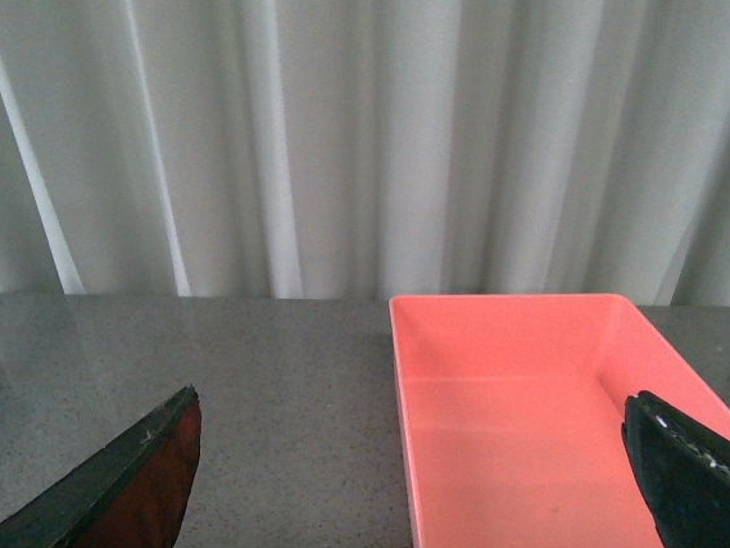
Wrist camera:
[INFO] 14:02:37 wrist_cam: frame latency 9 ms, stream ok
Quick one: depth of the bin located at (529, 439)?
47.3 cm
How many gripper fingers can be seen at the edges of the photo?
There are two gripper fingers in view.
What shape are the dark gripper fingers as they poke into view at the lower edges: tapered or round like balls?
The gripper fingers are tapered.
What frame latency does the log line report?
9 ms
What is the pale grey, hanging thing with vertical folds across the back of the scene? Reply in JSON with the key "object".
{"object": "curtain"}
